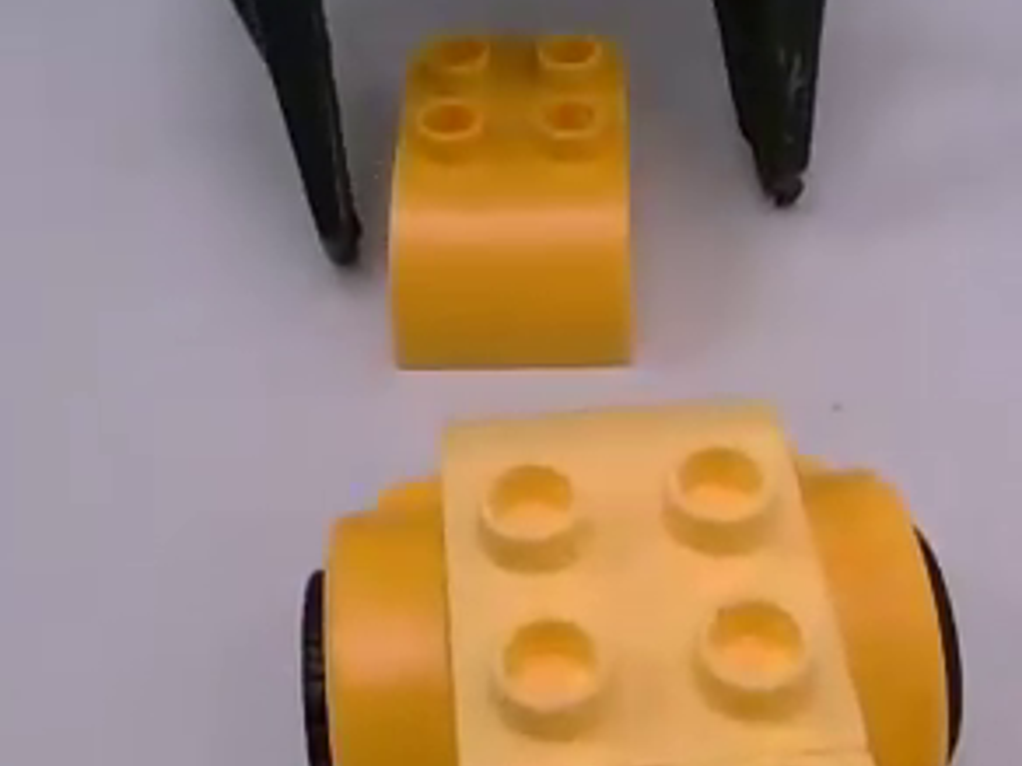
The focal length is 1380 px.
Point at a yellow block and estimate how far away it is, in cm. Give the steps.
Position in the image: (509, 194)
Endpoints: (393, 201), (628, 201)
Size in the image = 628 - 393 = 235 px
Real size: about 3.1 cm
Depth = focal length * real size / size in the image = 1380 * 3.1 / 235 = 18.2 cm
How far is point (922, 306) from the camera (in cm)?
19.2
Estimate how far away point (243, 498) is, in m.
0.175
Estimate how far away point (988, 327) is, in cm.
18.9
